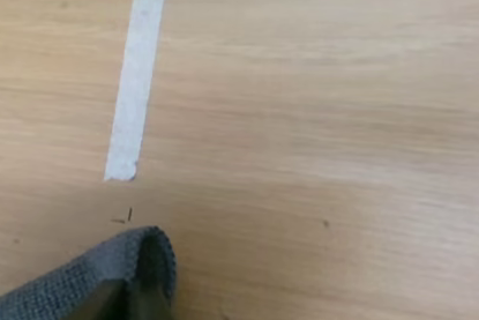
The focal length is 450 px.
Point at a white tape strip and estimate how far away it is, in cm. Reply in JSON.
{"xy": [141, 44], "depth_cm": 16.1}
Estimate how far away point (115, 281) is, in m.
0.12
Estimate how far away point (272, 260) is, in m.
0.14
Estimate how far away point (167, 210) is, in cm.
15.5
